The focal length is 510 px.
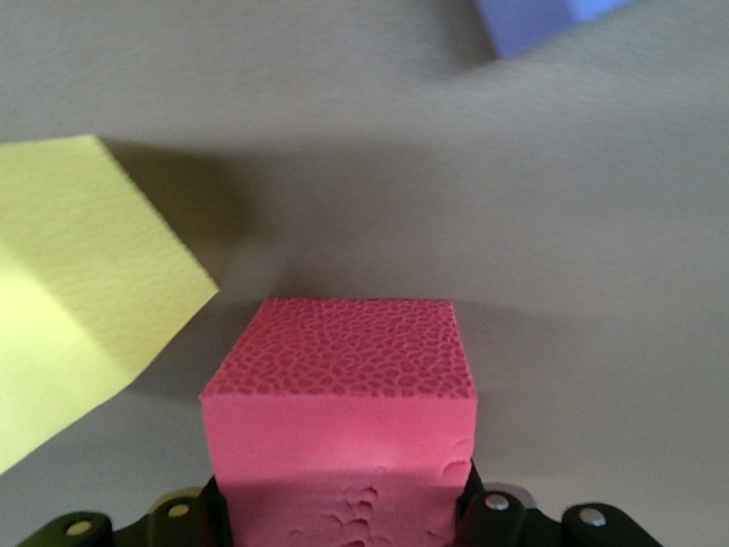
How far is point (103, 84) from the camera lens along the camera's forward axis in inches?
5.87

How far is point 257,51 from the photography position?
0.144 metres

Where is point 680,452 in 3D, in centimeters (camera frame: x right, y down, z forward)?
(11.4, 6.5, 17.8)

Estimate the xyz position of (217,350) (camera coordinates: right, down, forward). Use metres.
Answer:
(-0.049, 0.026, 0.173)

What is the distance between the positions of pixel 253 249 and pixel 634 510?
169 millimetres

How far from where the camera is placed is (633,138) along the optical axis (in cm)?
14.6

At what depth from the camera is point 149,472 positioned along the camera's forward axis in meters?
0.189

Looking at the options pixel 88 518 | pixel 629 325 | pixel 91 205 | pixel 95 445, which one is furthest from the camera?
pixel 95 445

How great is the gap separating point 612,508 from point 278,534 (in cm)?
7.6

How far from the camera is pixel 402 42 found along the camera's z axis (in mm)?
141

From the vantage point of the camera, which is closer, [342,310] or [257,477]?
[257,477]

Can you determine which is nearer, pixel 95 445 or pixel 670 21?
pixel 670 21

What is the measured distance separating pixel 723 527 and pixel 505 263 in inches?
5.44

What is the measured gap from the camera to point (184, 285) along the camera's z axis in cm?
15.3

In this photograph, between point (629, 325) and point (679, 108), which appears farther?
point (629, 325)

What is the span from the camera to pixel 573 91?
0.470 feet

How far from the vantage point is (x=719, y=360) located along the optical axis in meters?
0.166

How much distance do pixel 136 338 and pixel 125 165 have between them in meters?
0.061

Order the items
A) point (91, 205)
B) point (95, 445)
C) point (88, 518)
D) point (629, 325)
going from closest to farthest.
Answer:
point (88, 518) < point (91, 205) < point (629, 325) < point (95, 445)

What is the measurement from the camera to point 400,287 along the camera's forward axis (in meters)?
0.164

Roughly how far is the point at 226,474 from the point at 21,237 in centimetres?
6.8

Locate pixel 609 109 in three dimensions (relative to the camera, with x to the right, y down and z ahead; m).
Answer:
(0.071, -0.048, 0.144)

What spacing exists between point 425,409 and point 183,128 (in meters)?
0.107
